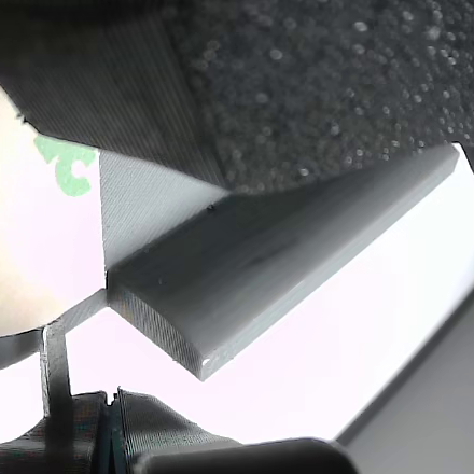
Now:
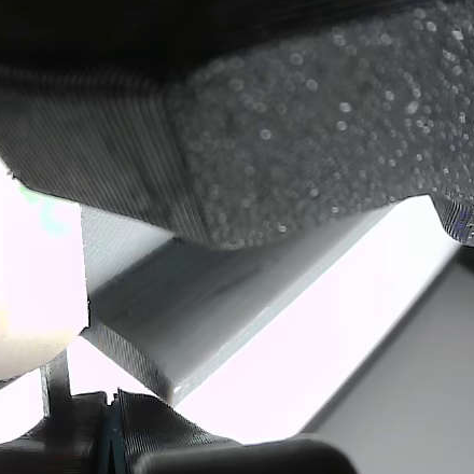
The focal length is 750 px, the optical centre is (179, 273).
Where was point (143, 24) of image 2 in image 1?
out of view
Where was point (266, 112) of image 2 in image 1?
[273, 27]
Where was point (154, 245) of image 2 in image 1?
[187, 214]
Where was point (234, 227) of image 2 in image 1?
[250, 167]
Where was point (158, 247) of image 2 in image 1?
[191, 217]
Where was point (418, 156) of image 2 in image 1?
[445, 93]
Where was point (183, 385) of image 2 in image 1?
[213, 357]
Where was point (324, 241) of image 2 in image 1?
[363, 216]
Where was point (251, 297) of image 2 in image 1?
[286, 270]
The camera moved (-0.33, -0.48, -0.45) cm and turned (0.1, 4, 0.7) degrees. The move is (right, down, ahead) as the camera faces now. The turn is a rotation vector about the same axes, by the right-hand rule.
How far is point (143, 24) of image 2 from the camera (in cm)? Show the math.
In image 1: out of view, so can't triangulate
Estimated depth ≈ 4.5 cm
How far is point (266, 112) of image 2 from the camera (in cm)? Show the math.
In image 1: (273, 27)
Lens distortion: too large to triangulate
Estimated depth ≈ 5.0 cm
